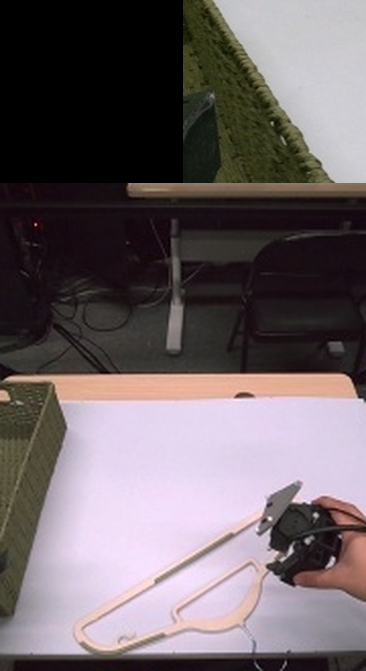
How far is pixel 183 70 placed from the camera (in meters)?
0.362

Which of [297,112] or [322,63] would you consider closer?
[297,112]

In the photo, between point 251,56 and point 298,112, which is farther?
point 251,56

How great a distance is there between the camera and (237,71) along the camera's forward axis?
0.627 feet

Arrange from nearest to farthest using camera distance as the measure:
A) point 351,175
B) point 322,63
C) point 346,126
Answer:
1. point 351,175
2. point 346,126
3. point 322,63

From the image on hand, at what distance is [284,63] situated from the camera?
37.5 centimetres

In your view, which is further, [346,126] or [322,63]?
[322,63]

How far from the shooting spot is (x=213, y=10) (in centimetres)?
21.7

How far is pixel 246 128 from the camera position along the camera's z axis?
8.29 inches

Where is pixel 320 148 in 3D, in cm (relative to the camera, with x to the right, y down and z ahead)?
(4.0, 4.9, 28.5)

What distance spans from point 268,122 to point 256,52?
0.786 ft

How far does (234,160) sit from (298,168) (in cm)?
15.0

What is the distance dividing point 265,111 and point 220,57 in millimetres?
85

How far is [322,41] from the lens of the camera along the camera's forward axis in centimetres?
40.4

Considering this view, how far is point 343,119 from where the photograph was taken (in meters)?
0.309

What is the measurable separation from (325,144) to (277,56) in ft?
0.445

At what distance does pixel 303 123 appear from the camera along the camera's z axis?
0.307 m

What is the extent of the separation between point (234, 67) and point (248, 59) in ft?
0.066

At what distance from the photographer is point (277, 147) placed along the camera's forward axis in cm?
15.9

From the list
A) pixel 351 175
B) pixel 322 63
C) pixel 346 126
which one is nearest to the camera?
pixel 351 175

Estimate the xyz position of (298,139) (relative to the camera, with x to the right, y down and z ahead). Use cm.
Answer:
(1.0, 1.9, 13.6)

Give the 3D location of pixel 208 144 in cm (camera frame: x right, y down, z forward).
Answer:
(-1.8, 1.5, 9.9)
